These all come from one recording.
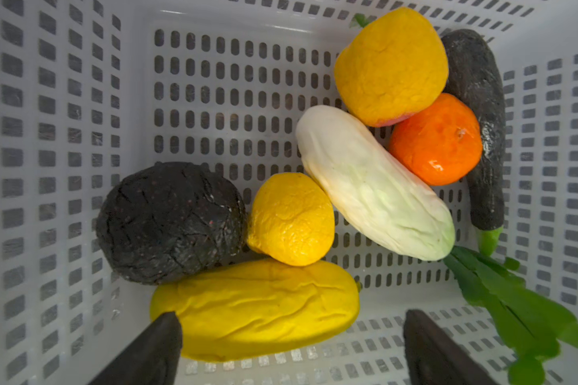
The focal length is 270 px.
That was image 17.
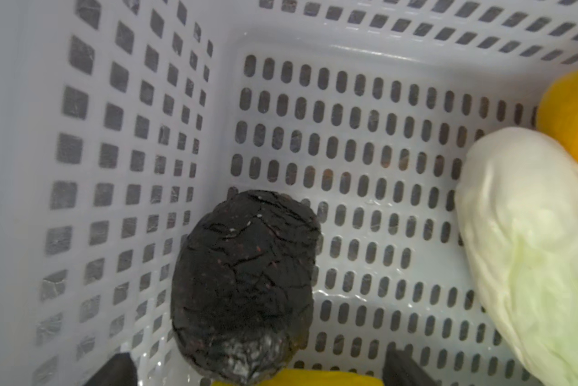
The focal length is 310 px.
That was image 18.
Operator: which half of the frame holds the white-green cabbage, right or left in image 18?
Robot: right
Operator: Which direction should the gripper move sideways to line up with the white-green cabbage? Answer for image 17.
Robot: right
